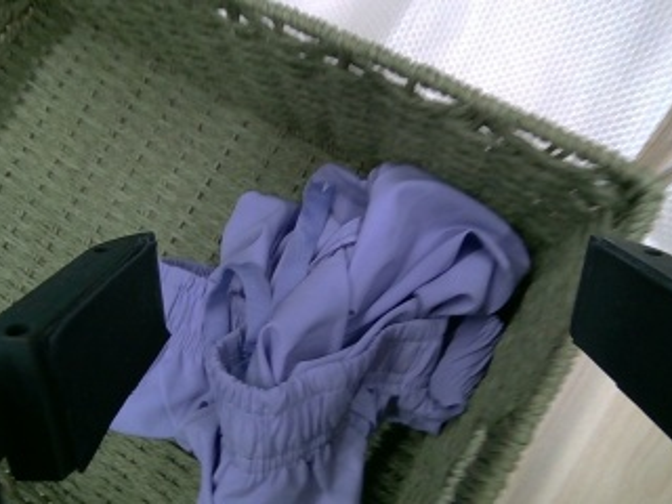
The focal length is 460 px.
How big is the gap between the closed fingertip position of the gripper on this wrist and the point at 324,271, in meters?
0.069

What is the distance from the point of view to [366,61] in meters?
0.165

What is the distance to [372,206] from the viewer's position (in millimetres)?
188

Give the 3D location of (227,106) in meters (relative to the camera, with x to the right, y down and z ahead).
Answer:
(-0.069, -0.093, 0.290)

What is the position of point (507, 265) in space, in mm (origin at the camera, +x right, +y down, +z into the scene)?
(69, 6, 185)

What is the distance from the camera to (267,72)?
0.219 m

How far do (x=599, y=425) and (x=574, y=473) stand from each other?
28mm

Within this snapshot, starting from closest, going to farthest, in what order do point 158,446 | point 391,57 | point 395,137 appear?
point 391,57
point 395,137
point 158,446

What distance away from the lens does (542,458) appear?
23.5cm

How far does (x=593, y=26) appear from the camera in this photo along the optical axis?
26.6 centimetres

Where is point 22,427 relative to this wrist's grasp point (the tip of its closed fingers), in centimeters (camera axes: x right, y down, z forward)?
(-5.4, 2.3, -4.8)

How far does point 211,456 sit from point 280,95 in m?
0.174

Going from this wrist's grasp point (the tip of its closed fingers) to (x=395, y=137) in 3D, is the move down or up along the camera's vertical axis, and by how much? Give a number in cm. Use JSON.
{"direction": "up", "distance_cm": 5.3}

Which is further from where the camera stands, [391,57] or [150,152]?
[150,152]

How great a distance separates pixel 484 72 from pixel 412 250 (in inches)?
5.74

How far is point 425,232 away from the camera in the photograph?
0.619ft

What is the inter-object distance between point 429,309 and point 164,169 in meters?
0.196

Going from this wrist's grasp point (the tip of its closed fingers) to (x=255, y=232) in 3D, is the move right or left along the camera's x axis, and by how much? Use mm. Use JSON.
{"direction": "left", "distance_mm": 49}

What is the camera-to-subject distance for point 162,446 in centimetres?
26.1

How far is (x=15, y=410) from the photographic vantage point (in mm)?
63

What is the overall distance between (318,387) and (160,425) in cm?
11.5

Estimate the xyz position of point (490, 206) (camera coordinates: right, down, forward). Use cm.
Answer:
(7.1, -2.1, 20.9)

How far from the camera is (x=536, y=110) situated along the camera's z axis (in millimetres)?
264

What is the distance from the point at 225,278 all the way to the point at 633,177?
16.1cm

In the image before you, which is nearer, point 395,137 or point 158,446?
point 395,137

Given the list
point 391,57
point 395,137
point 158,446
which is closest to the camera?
point 391,57

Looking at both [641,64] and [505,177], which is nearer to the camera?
[505,177]
